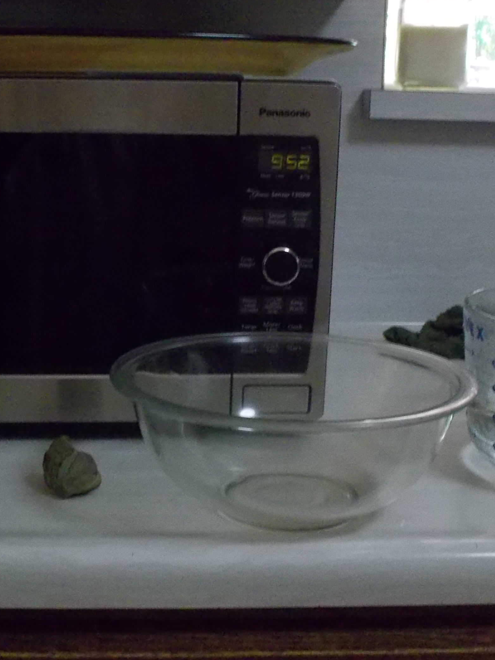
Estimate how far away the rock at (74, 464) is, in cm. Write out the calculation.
Edges: (65, 435), (65, 497)
Physical size: about 4.6 cm
Size in the image = 497 - 435 = 62 px
Focal length: about 960 px
Distance = focal length * physical size / size in the image = 960 * 4.6 / 62 = 71.2 cm
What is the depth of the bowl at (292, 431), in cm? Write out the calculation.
Edges: (112, 382), (475, 382)
Physical size: about 26.4 cm
Size in the image = 475 - 112 = 363 px
Distance = focal length * physical size / size in the image = 960 * 26.4 / 363 = 69.8 cm
